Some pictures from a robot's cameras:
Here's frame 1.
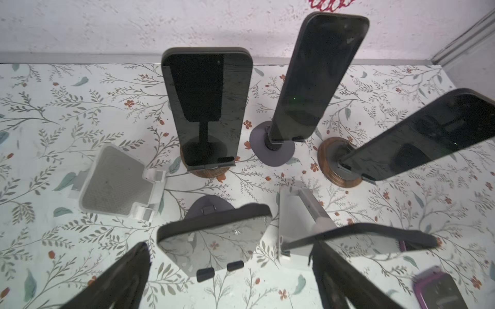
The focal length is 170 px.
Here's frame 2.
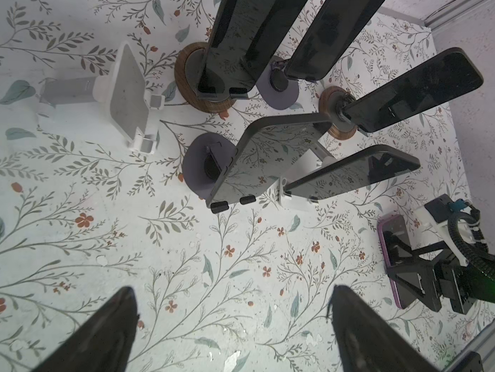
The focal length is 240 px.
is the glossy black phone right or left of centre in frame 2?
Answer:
right
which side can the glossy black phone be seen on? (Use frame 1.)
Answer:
right
